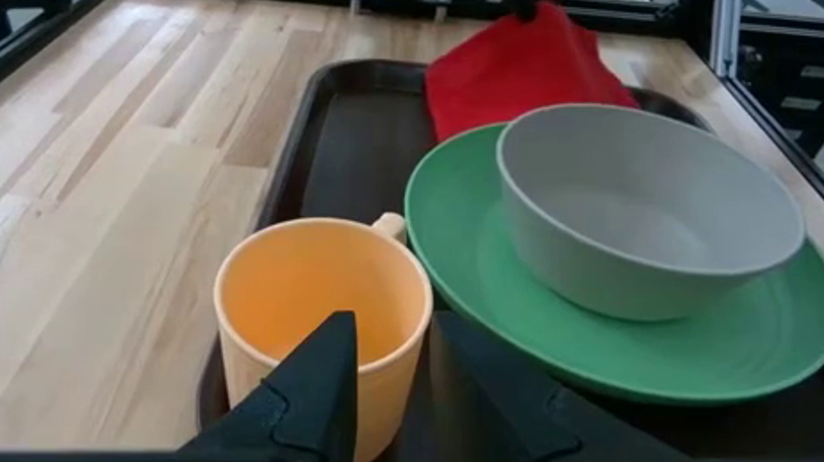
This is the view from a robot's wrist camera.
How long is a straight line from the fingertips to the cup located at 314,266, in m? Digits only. 0.161
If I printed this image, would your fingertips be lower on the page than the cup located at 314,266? yes
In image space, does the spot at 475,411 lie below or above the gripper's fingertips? below
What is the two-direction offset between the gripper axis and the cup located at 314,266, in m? left: 0.026, down: 0.047
